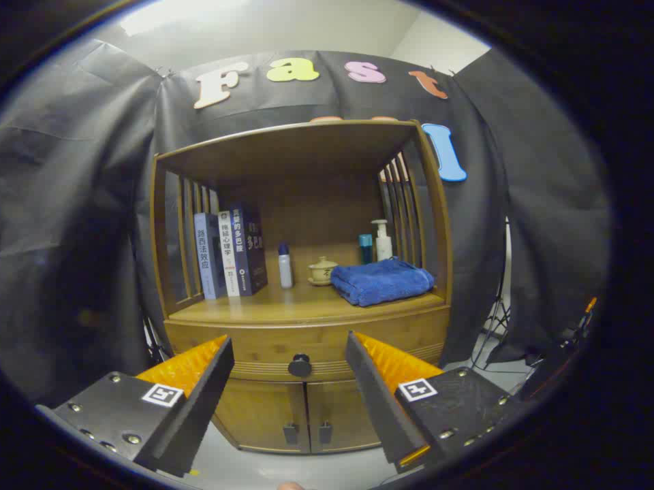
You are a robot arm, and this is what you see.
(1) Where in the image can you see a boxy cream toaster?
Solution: There isn't a boxy cream toaster in this view.
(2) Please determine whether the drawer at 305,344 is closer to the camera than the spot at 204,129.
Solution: Yes
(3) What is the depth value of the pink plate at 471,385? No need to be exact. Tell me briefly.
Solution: I can't spot any pink plate.
